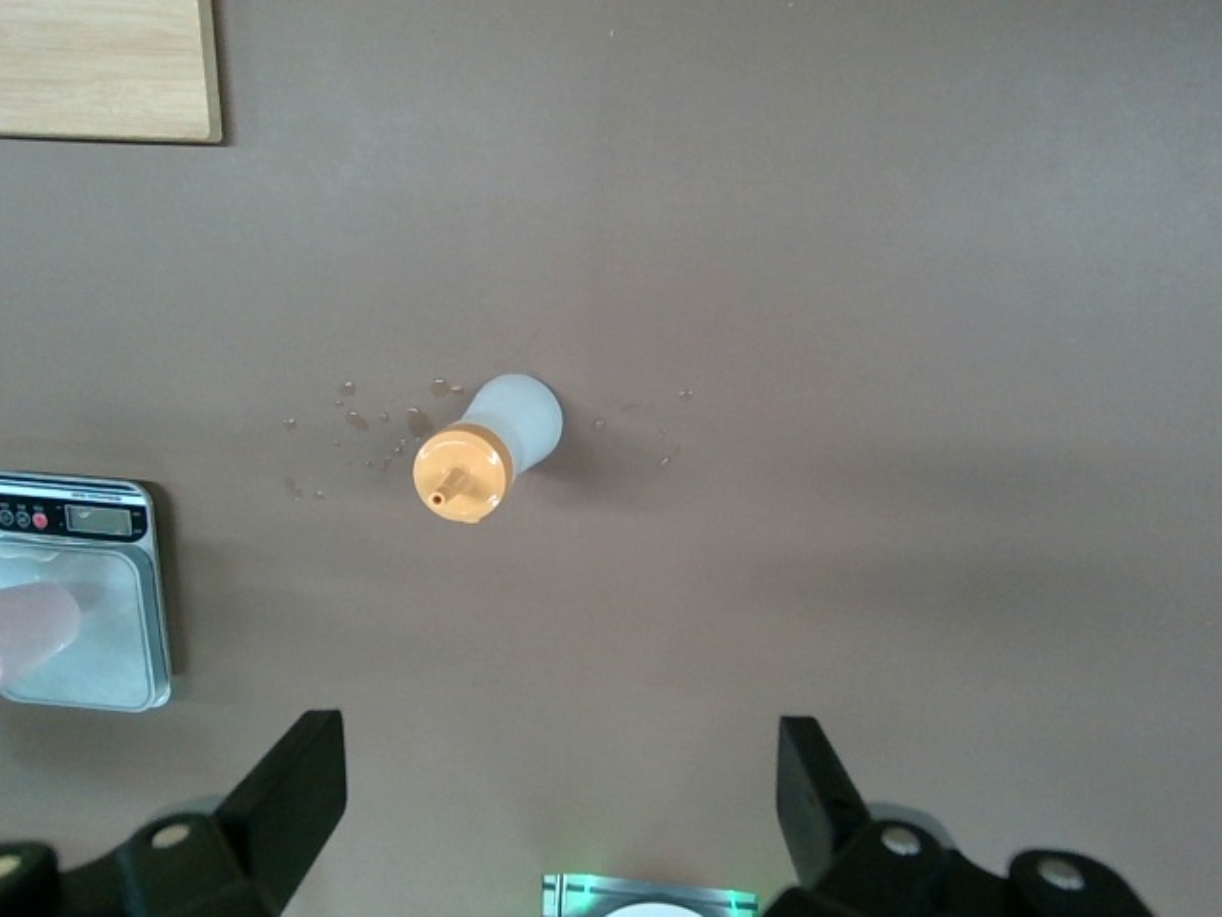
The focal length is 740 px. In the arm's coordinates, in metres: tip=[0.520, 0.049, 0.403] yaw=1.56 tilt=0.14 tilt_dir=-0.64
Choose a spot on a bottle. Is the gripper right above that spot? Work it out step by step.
Bottle: pixel (472, 459)
Where the gripper would land: (642, 417)
Gap right in the picture ≈ -0.087 m
Gap up in the picture ≈ 0.003 m
Picture right, in the arm's axes = (cos(yaw), sin(yaw)) = (cos(1.56), sin(1.56)) = (0.011, 1.000)
Picture up, in the arm's axes = (-sin(yaw), cos(yaw)) = (-1.000, 0.011)
Move = gap right · picture right + gap up · picture up = -0.087 · (0.011, 1.000) + 0.003 · (-1.000, 0.011) = (-0.004, -0.087) m
Target = tip + move = (0.520, 0.049) + (-0.004, -0.087) = (0.516, -0.038) m
Length of the move = √((-0.004)² + (-0.087)²) = 0.087 m
Lined up (within 0.02 m)? 0.087 ≥ 0.02, so no
